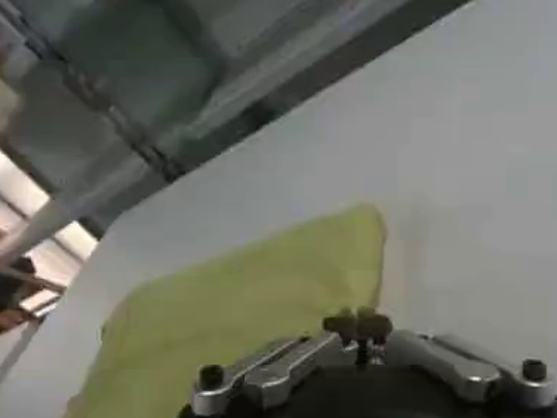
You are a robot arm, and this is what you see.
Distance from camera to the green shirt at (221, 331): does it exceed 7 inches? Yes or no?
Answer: yes
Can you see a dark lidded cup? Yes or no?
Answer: no
